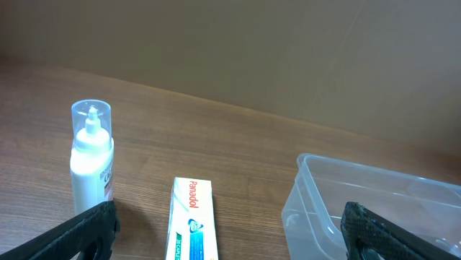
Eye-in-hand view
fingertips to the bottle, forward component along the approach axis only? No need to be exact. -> Roughly 10 centimetres.
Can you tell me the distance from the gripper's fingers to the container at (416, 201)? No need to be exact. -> The fingertips are 37 centimetres from the container at (416, 201).
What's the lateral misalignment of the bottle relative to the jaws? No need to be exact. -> About 12 centimetres to the left.
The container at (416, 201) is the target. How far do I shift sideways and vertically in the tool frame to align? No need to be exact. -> The in-plane displacement from the gripper axis to the container at (416, 201) amounts to 27 centimetres to the right and 17 centimetres down.
